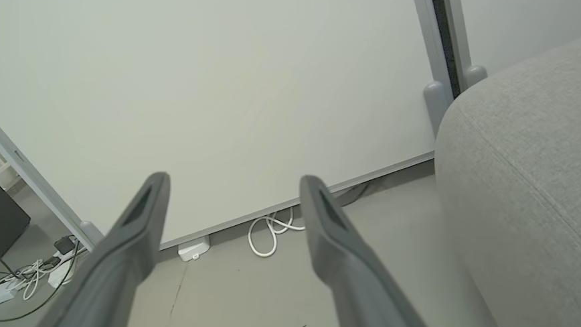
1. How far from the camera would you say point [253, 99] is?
716 mm.
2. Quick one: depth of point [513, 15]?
666 mm.
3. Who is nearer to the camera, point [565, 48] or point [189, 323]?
Point [565, 48].
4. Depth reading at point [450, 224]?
501 mm.
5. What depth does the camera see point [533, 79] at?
396 mm.
